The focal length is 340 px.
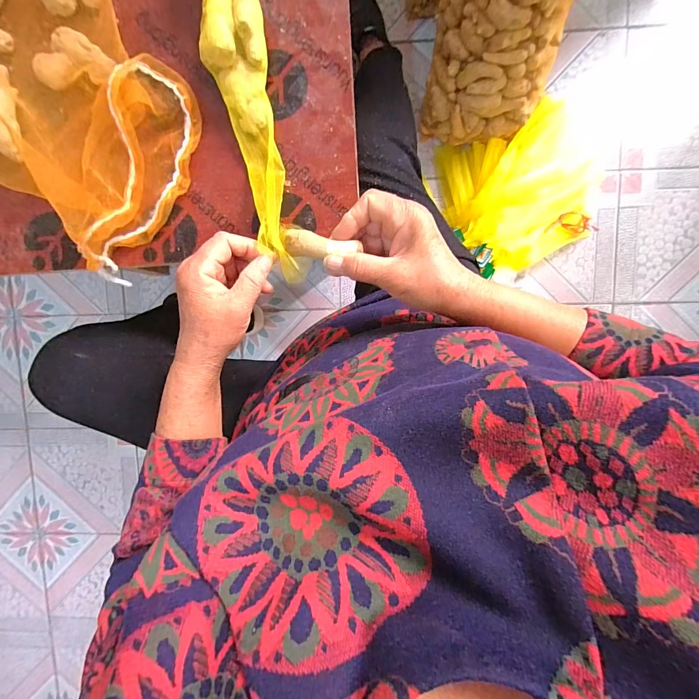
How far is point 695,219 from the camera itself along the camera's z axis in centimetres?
82.2

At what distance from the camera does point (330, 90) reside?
0.365 m

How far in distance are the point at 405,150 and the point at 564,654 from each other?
1.839 ft

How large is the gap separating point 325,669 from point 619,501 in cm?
13.7

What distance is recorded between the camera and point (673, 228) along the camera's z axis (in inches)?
32.37

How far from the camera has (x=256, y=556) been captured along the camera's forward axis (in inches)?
7.11

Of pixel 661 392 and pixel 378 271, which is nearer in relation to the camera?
pixel 661 392

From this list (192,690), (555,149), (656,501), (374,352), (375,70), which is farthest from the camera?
(555,149)

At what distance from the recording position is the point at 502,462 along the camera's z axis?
0.495ft

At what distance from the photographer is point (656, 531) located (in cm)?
12.9

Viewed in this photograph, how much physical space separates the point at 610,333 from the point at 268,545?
0.304m

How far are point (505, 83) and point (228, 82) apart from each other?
0.569 meters

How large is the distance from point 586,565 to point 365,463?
0.309 ft

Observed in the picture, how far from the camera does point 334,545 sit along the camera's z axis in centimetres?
16.9

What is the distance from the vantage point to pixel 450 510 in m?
0.152

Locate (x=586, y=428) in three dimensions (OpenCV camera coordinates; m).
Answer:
(0.096, 0.032, 0.138)

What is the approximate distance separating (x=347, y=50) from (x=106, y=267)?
35.8cm

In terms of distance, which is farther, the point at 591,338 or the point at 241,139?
the point at 241,139

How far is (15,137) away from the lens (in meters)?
0.374

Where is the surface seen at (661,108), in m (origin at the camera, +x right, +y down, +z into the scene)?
(0.734, -0.565, 0.800)

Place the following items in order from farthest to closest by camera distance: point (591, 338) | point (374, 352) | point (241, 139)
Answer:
point (241, 139) → point (591, 338) → point (374, 352)

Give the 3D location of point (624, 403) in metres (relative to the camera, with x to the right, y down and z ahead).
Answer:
(0.109, 0.021, 0.136)

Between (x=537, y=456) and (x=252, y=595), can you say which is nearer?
(x=537, y=456)
